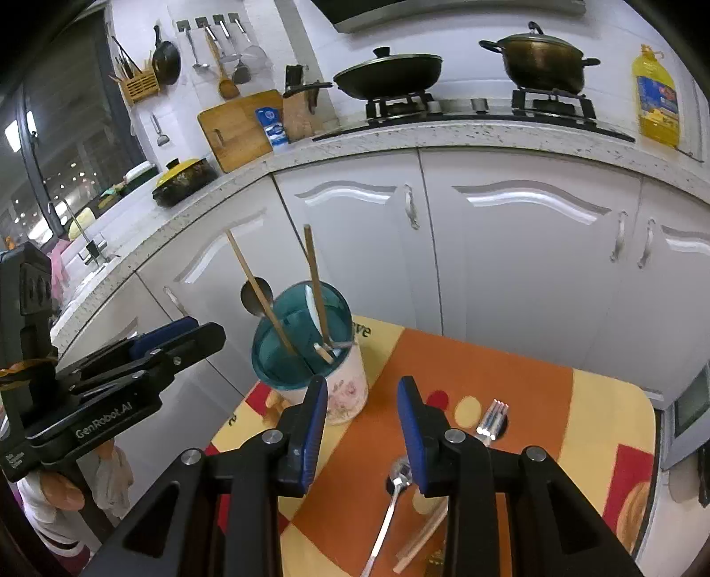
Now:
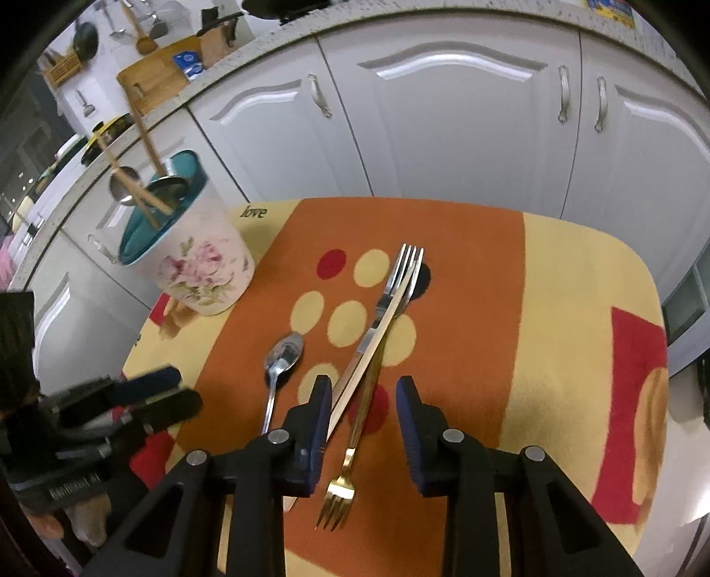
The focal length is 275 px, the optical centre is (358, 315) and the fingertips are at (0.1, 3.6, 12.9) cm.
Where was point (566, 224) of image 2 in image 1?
[601, 377]
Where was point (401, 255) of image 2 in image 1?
[491, 408]
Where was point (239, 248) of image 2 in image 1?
[364, 379]
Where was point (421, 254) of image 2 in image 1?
[505, 409]
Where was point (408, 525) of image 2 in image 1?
out of view
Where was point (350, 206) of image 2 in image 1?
[448, 347]
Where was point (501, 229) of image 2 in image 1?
[557, 383]
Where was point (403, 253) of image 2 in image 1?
[493, 407]
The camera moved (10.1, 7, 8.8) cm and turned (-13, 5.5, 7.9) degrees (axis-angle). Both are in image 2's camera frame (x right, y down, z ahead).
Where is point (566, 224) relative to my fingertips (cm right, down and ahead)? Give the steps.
In image 1: (601, 377)
Lens distortion: too large to triangulate
Depth by eye ≈ 20.1 cm
Right of the camera ≈ 20.6 cm
Down from the camera ≈ -9.0 cm
From the fingertips = (right, down, depth) − fingertips = (20.6, -9.0, 20.1) − (0.1, 3.6, 12.9) = (20.5, -12.6, 7.2) cm
Between the fingers? no
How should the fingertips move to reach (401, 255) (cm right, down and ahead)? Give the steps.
In image 1: (491, 408)
Lens distortion: too large to triangulate
Depth by eye ≈ 22.1 cm
Right of the camera ≈ 3.6 cm
Down from the camera ≈ -4.9 cm
From the fingertips = (right, down, depth) − fingertips = (3.6, -4.9, 22.1) − (0.1, 3.6, 12.9) = (3.5, -8.5, 9.2) cm
Between the fingers? no
